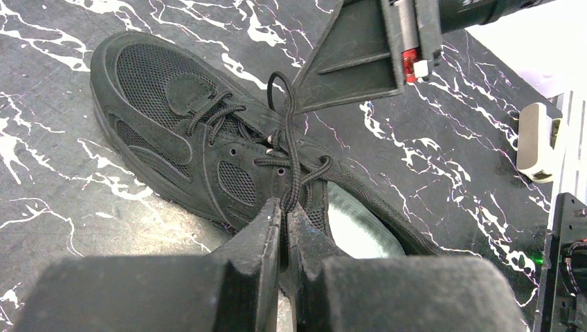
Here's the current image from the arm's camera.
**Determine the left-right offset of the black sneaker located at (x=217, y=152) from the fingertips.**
left: 4 centimetres

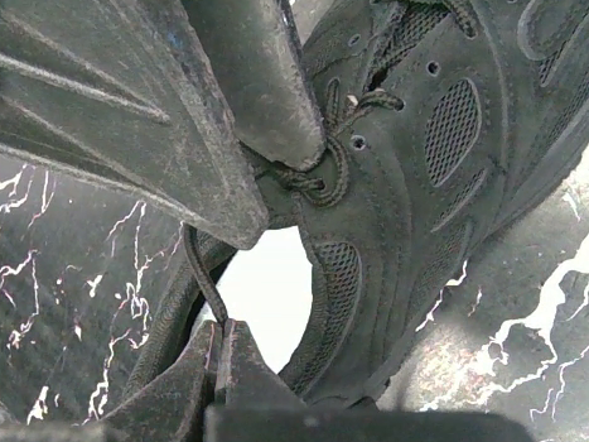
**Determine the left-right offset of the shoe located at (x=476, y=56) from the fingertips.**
right: 7 centimetres

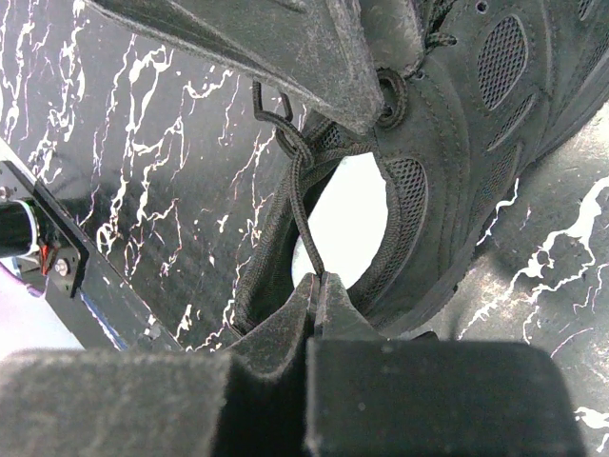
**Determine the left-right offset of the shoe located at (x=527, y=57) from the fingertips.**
right: 7 centimetres

